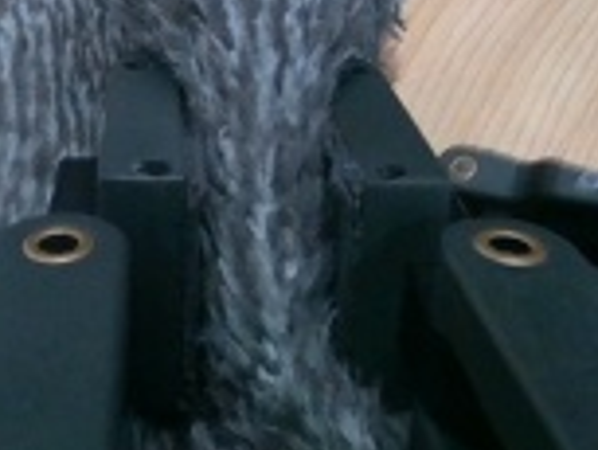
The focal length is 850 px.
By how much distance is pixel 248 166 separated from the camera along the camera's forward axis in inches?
3.61

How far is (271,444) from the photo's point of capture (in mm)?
85

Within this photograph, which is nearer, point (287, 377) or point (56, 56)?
point (287, 377)

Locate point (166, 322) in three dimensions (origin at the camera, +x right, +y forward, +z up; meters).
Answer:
(-0.014, 0.086, -0.010)

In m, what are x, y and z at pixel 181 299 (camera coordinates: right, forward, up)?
(-0.012, 0.086, -0.007)

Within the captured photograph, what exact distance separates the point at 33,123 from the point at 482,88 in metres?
0.220

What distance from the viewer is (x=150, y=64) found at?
0.103 m

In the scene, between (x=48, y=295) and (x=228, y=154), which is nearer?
(x=48, y=295)

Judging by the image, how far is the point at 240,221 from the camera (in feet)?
0.296

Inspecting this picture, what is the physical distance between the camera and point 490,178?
0.532 feet

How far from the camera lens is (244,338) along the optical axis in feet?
0.288

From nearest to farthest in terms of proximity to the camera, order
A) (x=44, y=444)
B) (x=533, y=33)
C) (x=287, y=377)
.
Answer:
(x=44, y=444)
(x=287, y=377)
(x=533, y=33)

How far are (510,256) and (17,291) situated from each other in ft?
0.142

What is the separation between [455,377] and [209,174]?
33mm

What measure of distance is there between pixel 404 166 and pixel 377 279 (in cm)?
1.2

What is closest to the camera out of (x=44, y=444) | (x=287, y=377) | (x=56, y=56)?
(x=44, y=444)

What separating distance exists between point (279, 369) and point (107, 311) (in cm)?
2.3

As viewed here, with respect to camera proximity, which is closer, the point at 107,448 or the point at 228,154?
the point at 107,448

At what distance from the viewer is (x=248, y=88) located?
0.307ft

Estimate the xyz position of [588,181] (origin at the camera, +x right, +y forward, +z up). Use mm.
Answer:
(50, 158, 8)

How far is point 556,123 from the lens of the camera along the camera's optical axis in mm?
314

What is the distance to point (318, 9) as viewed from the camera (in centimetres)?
9.7
